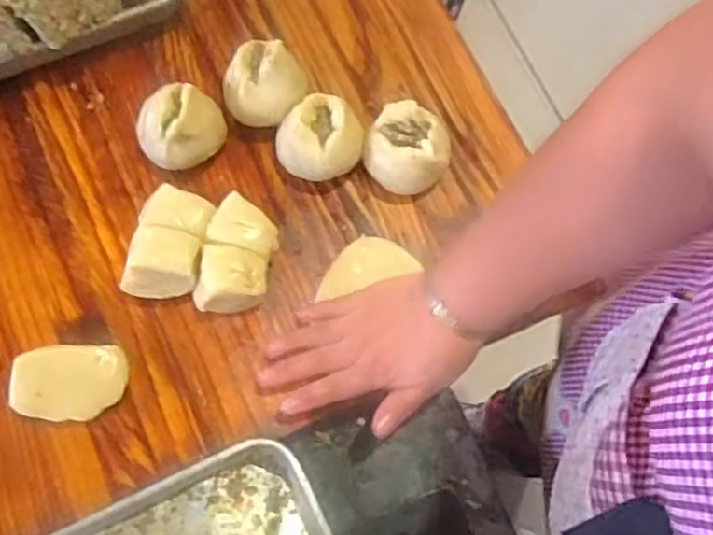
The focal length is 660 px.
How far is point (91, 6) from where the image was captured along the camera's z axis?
1.862 ft

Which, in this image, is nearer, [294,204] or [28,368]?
[28,368]

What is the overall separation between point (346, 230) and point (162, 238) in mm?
164

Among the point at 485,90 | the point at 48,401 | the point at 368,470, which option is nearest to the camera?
the point at 48,401

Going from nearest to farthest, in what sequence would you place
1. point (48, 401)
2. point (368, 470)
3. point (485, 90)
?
point (48, 401) → point (368, 470) → point (485, 90)

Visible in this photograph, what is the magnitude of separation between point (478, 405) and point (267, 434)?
77.2 cm

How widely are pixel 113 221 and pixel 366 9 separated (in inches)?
12.86

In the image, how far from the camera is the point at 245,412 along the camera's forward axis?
53.8cm

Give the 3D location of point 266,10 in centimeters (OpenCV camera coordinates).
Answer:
(-9.1, -25.9, 66.1)

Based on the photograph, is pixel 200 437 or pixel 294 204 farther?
pixel 294 204

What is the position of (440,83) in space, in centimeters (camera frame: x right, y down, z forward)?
(8.0, -17.7, 64.3)

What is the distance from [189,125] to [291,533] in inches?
13.90

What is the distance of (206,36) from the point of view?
0.642 m

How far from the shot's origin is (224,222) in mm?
539

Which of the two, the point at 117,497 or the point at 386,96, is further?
the point at 386,96

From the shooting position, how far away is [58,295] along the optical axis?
0.554 meters

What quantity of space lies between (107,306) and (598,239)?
0.391 metres

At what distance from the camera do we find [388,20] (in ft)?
2.177

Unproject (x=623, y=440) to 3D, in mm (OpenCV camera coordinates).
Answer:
(149, 97, 382)

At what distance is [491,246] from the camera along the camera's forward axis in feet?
1.545

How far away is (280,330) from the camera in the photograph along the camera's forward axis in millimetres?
558

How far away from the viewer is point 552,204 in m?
0.413

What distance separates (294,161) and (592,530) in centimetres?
35.5
